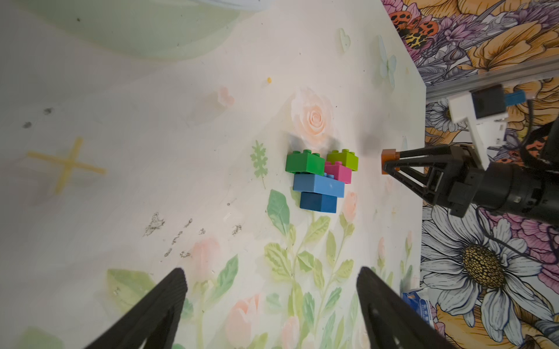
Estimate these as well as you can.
Would pixel (499, 234) be more than 0.9m from the camera in this shot?
No.
Tell me how far into the scene pixel (97, 269) sits, measured from the camera. Give it in meters. Digits only.
0.124
Report the point-to-point distance between pixel (337, 135) and pixel (73, 210). Give it in meters. Digits only.
0.301
Who's closer to the camera, pixel (466, 183) or pixel (215, 256)?
pixel (215, 256)
